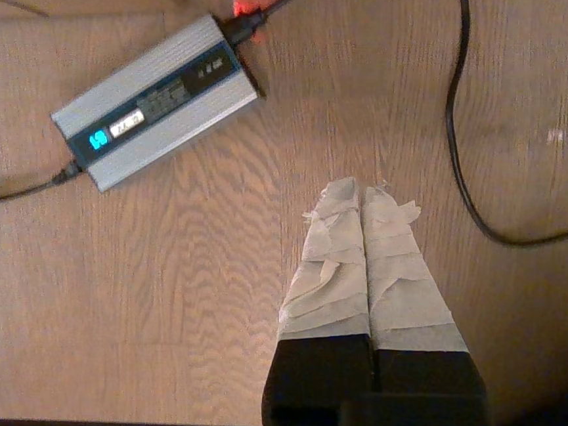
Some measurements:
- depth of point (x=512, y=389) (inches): 22.9
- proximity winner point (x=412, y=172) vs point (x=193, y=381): point (x=412, y=172)
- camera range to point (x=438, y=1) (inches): 19.2
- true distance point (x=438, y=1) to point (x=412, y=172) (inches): 7.9
